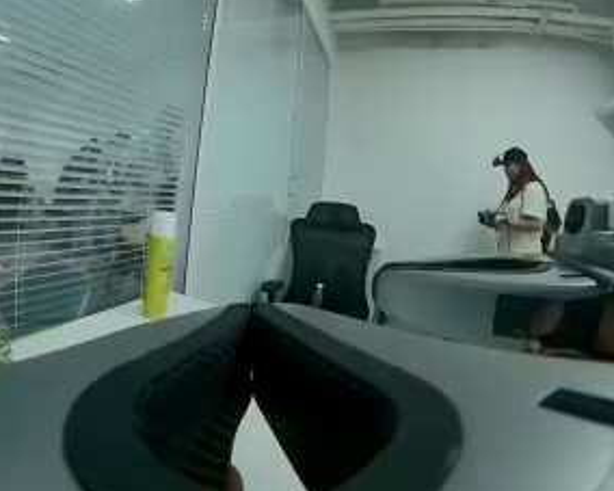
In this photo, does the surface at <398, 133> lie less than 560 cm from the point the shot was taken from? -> yes
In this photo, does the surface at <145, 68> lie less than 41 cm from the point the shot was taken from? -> no
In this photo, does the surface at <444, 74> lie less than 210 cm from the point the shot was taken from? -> no
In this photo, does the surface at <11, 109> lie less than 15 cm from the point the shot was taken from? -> no
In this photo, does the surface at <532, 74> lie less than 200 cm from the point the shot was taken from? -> no
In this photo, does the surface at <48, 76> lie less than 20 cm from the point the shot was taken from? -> no
